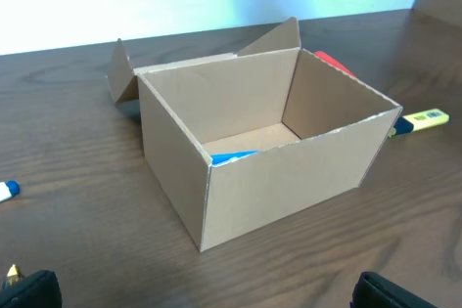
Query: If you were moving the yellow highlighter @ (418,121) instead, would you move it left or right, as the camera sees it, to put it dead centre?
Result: left
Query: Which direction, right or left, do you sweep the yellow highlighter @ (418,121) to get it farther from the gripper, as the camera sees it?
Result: right
